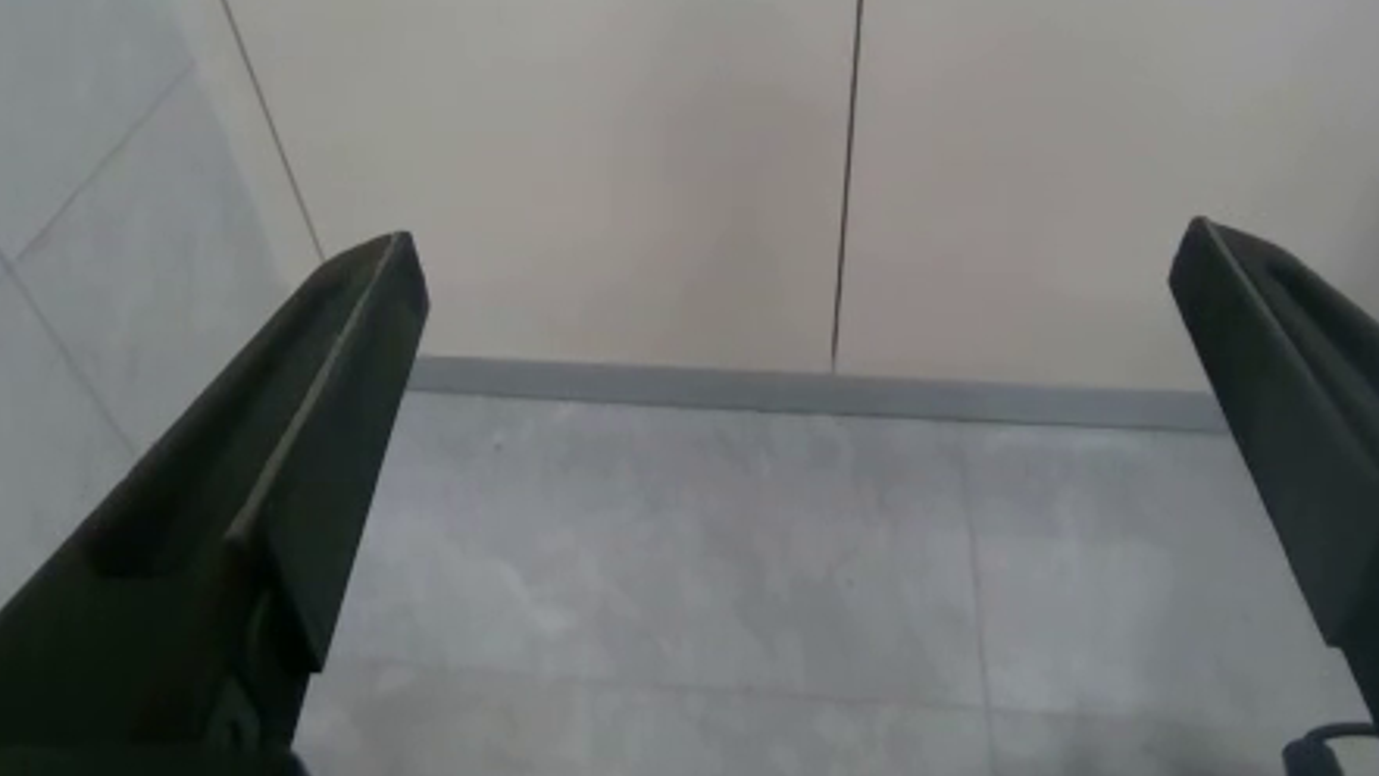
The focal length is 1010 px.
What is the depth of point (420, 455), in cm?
98.8
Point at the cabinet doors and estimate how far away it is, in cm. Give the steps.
Pixel: (670, 14)
Opposite edges: (248, 51), (852, 51)
Apparent size = 852 - 248 = 604 px
Real size ~ 40.7 cm
Depth = focal length * real size / apparent size = 1010 * 40.7 / 604 = 68.1 cm
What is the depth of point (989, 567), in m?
0.880
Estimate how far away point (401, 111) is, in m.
0.708
